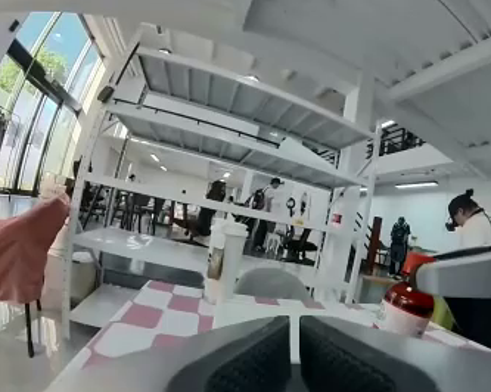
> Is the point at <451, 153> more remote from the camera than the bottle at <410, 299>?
Yes
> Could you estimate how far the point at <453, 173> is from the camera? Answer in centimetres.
369.5 centimetres
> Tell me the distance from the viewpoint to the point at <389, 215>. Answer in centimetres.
522.6 centimetres
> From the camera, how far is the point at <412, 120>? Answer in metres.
2.410 metres
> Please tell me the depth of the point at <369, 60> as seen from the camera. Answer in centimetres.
201.6 centimetres
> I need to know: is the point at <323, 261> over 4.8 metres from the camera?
No
